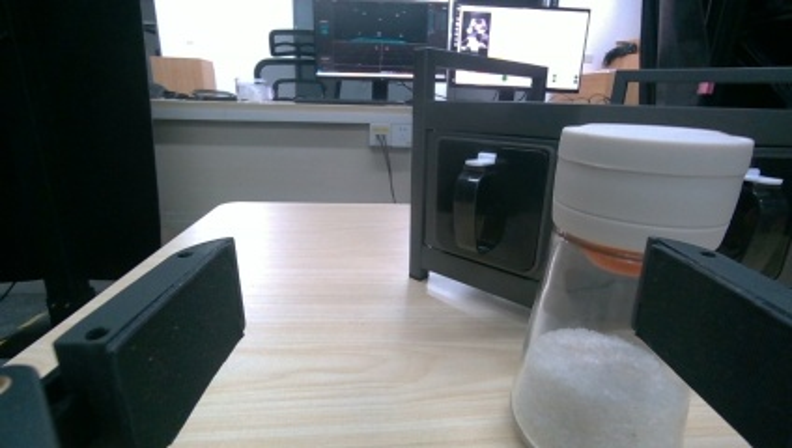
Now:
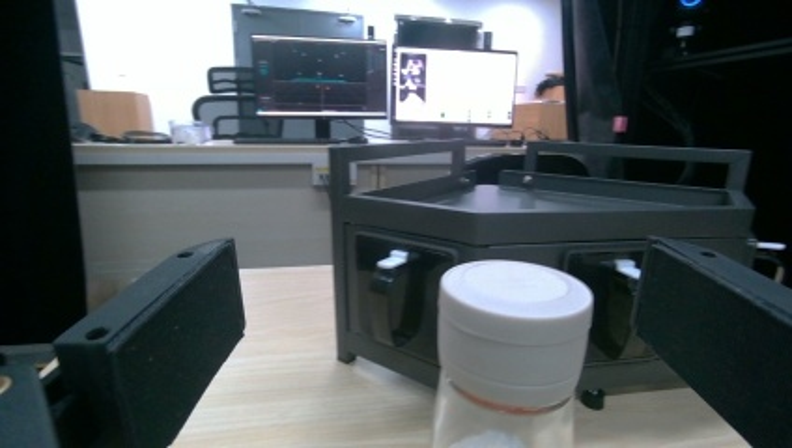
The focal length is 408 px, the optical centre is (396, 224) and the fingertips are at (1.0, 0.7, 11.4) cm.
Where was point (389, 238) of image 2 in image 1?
[476, 140]
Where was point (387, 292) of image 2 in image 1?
[474, 193]
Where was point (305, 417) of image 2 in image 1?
[381, 318]
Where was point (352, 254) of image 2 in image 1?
[433, 164]
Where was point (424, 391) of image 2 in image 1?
[501, 305]
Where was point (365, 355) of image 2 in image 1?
[440, 270]
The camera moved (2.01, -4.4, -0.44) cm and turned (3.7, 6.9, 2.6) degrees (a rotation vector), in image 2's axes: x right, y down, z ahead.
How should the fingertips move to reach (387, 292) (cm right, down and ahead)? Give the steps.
In image 1: (474, 193)
Lens distortion: small
Corrected for the turn = (474, 193) rotated by (-3.7, -6.9, -2.6) degrees = (423, 217)
Shift in y = 217 - 292 = -75 px
Pixels from centre = 217 - 224 = -7 px
Depth = (focal length · move down - pixels from centre · move ahead) / shift = (408 · (-4.4) - (-7) · (-0.44)) / (-75) = (-1795.2 - 3.08) / (-75) = -1798.28 / (-75) = 24.0 cm
Right of the camera = (x - centre x) · depth / focal length = (387 - 396) · 24.0 / 408 = -0.5 cm
Down from the camera = (y - centre y) · depth / focal length = (292 - 224) · 24.0 / 408 = 4.0 cm
Offset = (right, down, depth) - fingertips = (-0.5, 4.0, 24.0) - (1.0, 0.7, 11.4) = (-1.5, 3.3, 12.6) cm
Between the fingers? no
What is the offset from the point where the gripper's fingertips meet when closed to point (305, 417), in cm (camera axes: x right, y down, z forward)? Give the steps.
In image 1: (381, 318)
Lens distortion: small
Corrected for the turn = (381, 318) rotated by (-3.7, -6.9, -2.6) degrees = (336, 349)
Shift in y = 349 - 417 = -68 px
Pixels from centre = 349 - 224 = 125 px
Depth = (focal length · move down - pixels from centre · move ahead) / shift = (408 · (-4.4) - 125 · (-0.44)) / (-68) = (-1795.2 - (-55)) / (-68) = -1740.2 / (-68) = 25.6 cm
Right of the camera = (x - centre x) · depth / focal length = (305 - 396) · 25.6 / 408 = -5.7 cm
Down from the camera = (y - centre y) · depth / focal length = (417 - 224) · 25.6 / 408 = 12.1 cm
Offset = (right, down, depth) - fingertips = (-5.7, 12.1, 25.6) - (1.0, 0.7, 11.4) = (-6.7, 11.4, 14.2) cm
Between the fingers? no
